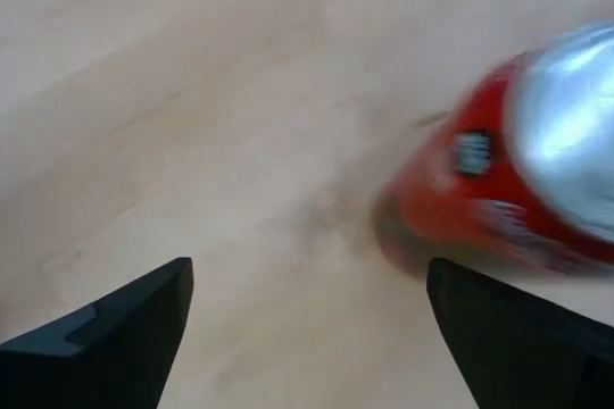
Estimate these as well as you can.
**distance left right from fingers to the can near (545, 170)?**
For the can near (545, 170): 5.3 centimeters right.

